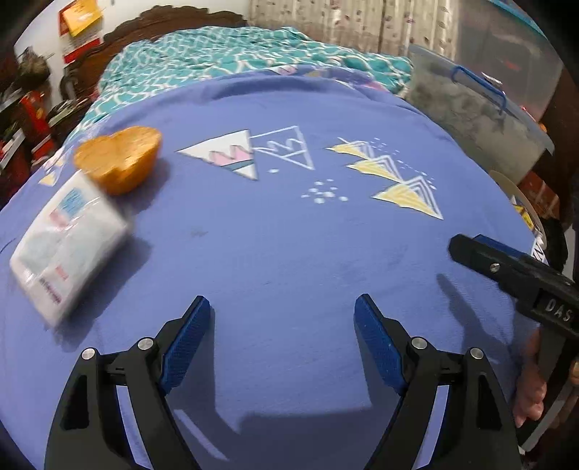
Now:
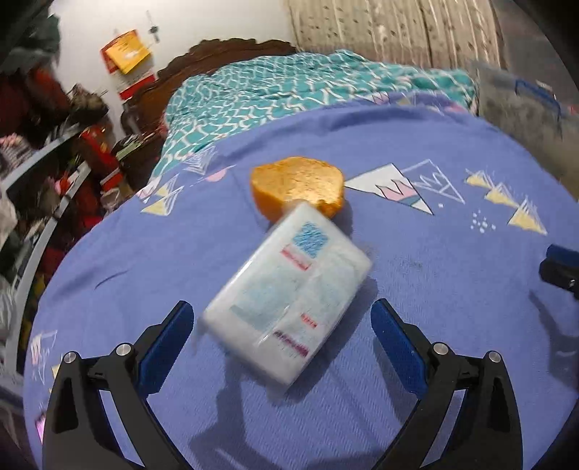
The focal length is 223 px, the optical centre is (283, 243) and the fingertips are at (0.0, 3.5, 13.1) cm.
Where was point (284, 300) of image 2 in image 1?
[48, 254]
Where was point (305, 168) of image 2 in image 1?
[141, 136]
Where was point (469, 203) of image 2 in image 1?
[319, 171]
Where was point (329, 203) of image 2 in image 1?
[122, 170]
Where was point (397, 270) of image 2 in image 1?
[176, 237]
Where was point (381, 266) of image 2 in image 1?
[164, 232]
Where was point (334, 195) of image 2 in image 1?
[131, 163]
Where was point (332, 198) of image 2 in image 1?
[126, 166]
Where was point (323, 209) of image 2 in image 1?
[115, 176]
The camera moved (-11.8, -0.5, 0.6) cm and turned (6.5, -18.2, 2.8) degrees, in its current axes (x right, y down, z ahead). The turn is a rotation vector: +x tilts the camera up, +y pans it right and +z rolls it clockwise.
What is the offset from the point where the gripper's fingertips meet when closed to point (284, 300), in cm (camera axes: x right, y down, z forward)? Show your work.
In image 1: (48, 254)
Lens distortion: too large to triangulate
Estimated depth ≈ 11.4 cm
Right of the camera = (x − centre x) × depth / focal length = (284 − 283) × 11.4 / 223 = 0.1 cm
Down from the camera = (y − centre y) × depth / focal length = (300 − 243) × 11.4 / 223 = 2.9 cm
Offset = (right, down, depth) − fingertips = (0.1, 2.9, 11.4) − (0.0, 3.5, 13.1) = (0.1, -0.6, -1.7) cm
Would the fingertips close on that exact spot? yes
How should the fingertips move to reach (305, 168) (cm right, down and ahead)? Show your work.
In image 1: (141, 136)
Lens distortion: too large to triangulate
Estimated depth ≈ 21.5 cm
Right of the camera ≈ 2.1 cm
Down from the camera ≈ -7.5 cm
Offset = (right, down, depth) − fingertips = (2.1, -7.5, 21.5) − (0.0, 3.5, 13.1) = (2.1, -11.0, 8.4) cm
Would the fingertips close on that exact spot? no
